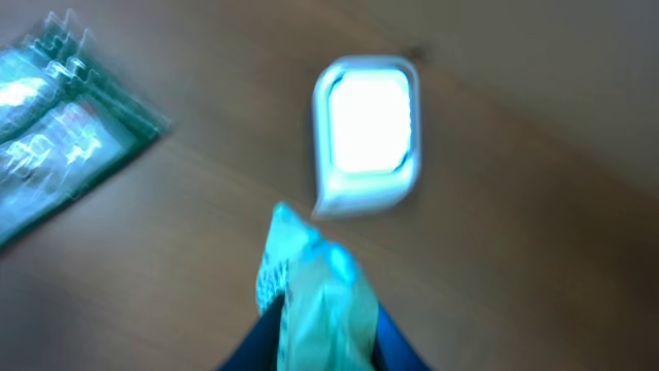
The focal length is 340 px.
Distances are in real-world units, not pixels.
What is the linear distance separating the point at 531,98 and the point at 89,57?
0.477 m

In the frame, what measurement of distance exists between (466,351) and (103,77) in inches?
17.93

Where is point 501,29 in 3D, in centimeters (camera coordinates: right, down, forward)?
(17.7, -15.7, 33.4)

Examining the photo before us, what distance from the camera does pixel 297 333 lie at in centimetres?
7.0

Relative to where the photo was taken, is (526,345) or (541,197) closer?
(526,345)

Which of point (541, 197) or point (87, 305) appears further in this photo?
point (541, 197)

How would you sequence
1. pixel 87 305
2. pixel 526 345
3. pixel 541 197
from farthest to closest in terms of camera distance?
1. pixel 541 197
2. pixel 526 345
3. pixel 87 305

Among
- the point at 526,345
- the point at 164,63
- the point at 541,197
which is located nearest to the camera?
the point at 164,63

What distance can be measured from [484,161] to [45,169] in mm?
449

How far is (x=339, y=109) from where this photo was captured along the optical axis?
27.9 cm

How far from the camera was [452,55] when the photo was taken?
0.386 meters

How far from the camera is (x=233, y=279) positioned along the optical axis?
0.999ft

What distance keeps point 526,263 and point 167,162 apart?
0.412m

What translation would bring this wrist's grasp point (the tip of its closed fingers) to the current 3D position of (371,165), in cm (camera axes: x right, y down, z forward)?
(4.0, -5.2, 19.8)

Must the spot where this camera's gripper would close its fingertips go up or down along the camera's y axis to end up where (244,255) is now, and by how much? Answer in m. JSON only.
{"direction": "down", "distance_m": 0.031}

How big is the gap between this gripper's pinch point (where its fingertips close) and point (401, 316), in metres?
0.275

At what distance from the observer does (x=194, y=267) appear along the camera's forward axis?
298mm

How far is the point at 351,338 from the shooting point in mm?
71

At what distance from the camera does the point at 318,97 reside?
0.275m

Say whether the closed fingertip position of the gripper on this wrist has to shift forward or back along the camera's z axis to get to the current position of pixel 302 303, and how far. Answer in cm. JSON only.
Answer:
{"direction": "back", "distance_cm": 2.0}

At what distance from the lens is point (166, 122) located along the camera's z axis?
32.0 centimetres

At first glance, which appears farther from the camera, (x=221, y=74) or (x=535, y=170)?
(x=535, y=170)

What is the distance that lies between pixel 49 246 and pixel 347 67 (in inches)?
11.35

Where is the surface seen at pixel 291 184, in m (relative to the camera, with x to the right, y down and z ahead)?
(-0.035, 0.000, 0.339)

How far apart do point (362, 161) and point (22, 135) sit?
0.285m

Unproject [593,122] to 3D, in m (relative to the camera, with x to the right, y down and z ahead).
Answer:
(0.310, -0.073, 0.383)

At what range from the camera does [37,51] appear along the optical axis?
302 millimetres
